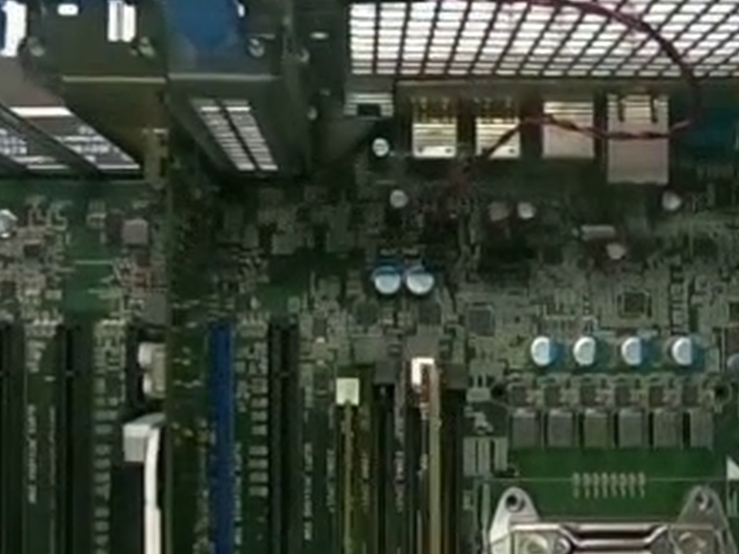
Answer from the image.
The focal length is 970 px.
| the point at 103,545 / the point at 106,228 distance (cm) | 9.3 |
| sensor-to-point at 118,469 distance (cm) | 21.4 |
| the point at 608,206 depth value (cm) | 28.9 |
